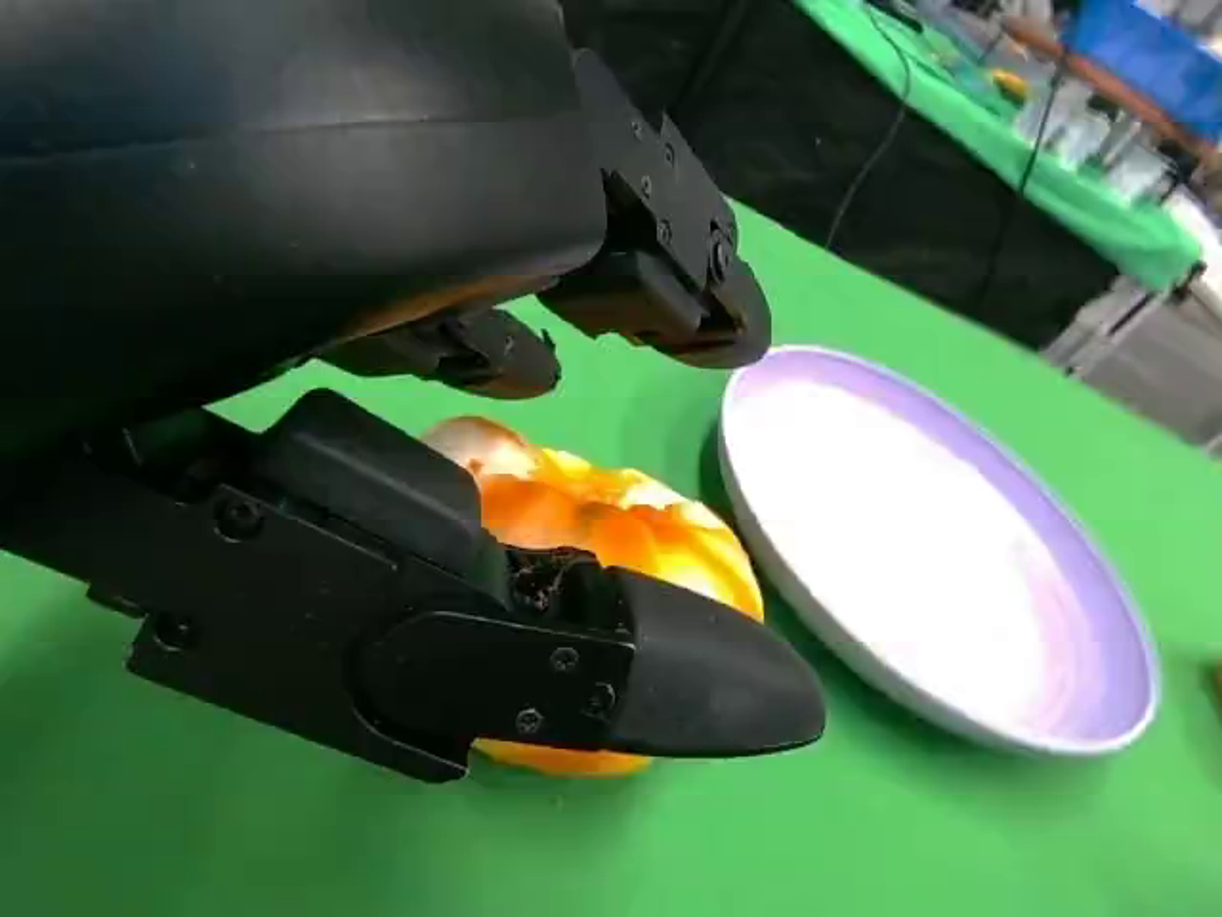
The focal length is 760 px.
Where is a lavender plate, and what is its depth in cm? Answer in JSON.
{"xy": [919, 549], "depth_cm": 31.4}
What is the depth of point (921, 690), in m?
0.220
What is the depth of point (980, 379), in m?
0.499
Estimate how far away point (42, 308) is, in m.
0.054
